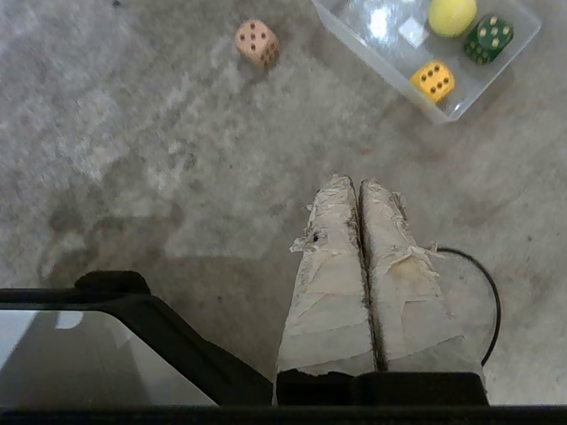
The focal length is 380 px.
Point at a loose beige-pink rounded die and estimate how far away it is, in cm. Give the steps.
Pixel: (257, 41)
Opposite edges: (247, 57), (270, 28)
Apparent size = √((270 - 247)² + (57 - 28)²) = 37 px
Physical size ≈ 5.3 cm
Distance = focal length · physical size / apparent size = 380 · 5.3 / 37 = 54.4 cm
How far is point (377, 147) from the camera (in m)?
0.583
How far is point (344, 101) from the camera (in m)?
0.587
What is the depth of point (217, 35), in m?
0.597
